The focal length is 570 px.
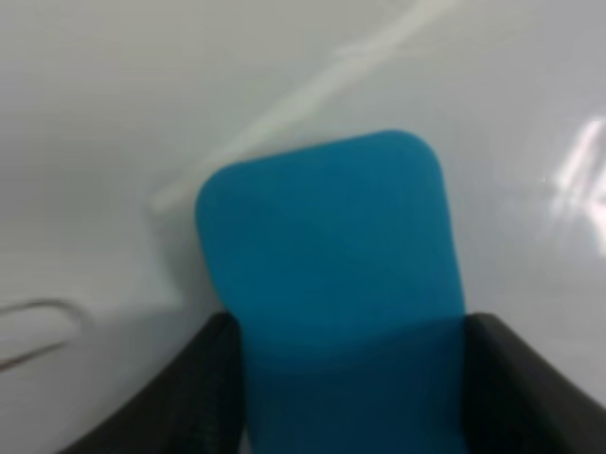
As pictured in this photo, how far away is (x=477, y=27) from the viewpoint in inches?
4.69

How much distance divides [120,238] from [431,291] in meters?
0.063

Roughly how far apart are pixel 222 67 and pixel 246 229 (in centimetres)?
3.4

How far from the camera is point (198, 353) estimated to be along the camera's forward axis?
0.099m

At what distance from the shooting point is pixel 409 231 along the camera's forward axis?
0.361ft

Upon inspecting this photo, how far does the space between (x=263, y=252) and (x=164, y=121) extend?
0.034 metres

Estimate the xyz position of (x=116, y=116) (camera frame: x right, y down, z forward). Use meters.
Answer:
(-0.037, -0.022, 0.117)

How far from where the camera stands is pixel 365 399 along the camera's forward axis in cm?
11.2

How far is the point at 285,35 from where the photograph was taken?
0.386 ft

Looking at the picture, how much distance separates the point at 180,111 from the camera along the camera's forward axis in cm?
11.8

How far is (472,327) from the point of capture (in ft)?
0.351

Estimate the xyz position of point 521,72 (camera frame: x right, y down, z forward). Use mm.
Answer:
(45, -31, 120)

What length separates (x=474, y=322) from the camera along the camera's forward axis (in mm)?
107

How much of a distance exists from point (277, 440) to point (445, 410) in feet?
0.108

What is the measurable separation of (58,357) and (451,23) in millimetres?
106

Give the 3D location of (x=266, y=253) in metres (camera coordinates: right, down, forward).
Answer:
(-0.007, 0.006, 0.111)

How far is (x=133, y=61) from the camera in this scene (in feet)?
0.384

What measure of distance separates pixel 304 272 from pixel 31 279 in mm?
56
